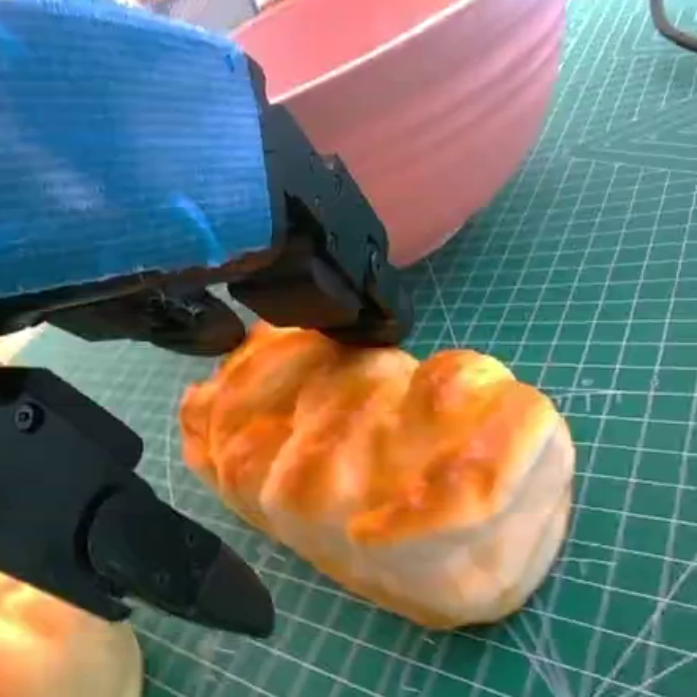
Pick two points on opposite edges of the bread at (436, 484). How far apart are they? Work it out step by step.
Real size ≈ 9.2 cm
Edge pixels: (238, 351), (554, 563)
Apparent size = √((554 − 238)² + (563 − 351)²) = 381 px
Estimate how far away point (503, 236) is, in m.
0.250
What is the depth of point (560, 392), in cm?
17.7
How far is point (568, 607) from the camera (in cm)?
13.1
